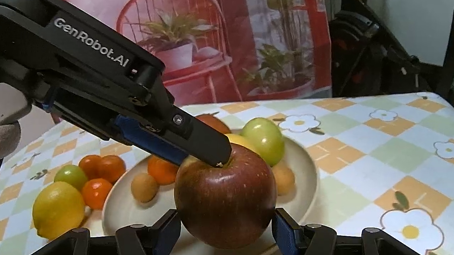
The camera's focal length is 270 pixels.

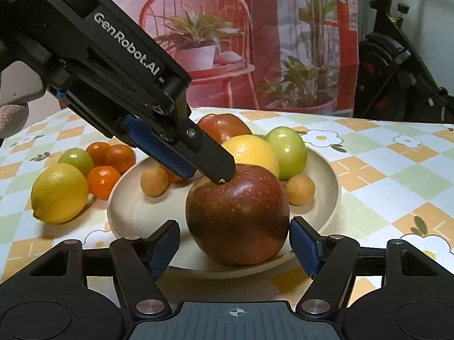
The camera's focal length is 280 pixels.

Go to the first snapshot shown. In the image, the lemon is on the left.
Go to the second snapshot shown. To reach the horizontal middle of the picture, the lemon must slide right.
